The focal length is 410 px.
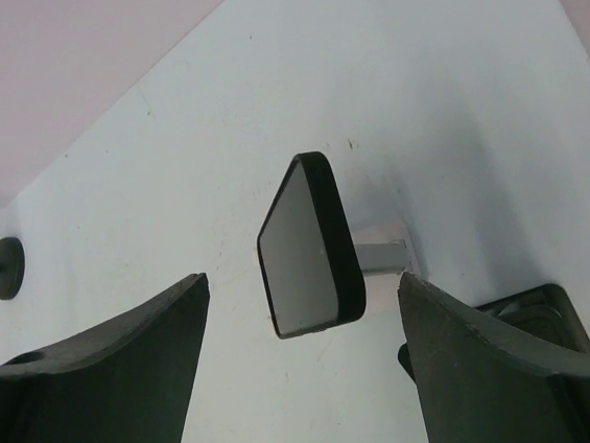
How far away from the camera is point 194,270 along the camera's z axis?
452 mm

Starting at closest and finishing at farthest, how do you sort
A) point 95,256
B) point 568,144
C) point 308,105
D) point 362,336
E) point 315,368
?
point 568,144
point 362,336
point 315,368
point 308,105
point 95,256

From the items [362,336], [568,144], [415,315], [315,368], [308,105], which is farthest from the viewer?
[308,105]

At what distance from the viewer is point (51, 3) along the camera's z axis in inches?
16.57

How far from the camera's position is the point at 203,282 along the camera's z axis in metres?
0.146

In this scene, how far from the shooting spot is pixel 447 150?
303mm

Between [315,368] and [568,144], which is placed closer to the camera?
[568,144]

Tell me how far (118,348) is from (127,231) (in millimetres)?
490

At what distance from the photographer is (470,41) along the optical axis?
0.303m

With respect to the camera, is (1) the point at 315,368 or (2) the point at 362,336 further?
(1) the point at 315,368

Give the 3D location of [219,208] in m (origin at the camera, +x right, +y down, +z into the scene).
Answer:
(-0.080, -0.014, 0.440)

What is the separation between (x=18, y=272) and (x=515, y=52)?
30.80 inches

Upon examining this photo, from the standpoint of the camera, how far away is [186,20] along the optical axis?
47.6 cm

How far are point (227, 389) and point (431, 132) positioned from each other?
0.308 metres

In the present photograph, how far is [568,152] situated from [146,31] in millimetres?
446

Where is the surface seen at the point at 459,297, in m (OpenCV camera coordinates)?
(0.118, 0.054, 0.286)

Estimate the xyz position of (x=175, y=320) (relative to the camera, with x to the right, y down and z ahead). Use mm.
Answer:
(-33, 28, 114)

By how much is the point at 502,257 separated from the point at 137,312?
0.247 meters

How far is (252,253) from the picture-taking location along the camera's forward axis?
1.332ft

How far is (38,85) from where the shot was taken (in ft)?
1.689

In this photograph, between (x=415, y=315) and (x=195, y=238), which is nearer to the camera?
(x=415, y=315)

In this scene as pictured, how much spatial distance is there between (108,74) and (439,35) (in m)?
0.407

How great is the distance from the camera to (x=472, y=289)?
0.281 m
